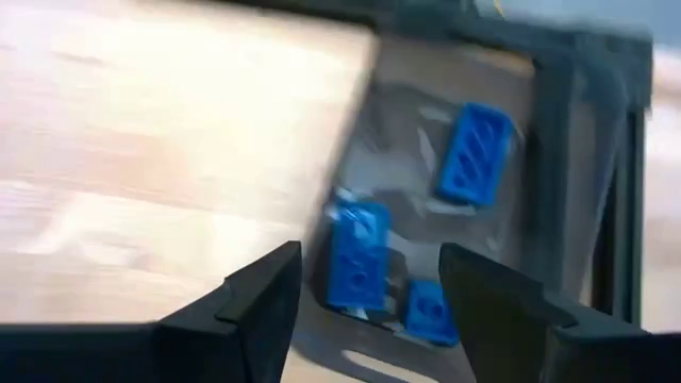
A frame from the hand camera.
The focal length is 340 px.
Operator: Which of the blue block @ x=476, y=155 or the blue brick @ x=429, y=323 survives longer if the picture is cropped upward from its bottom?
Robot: the blue block
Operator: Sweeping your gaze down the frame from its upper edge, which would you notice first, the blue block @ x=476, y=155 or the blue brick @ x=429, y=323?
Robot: the blue block
